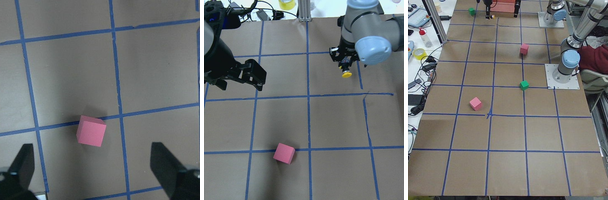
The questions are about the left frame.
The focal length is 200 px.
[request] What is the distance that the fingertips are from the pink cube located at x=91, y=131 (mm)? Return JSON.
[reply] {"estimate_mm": 330}
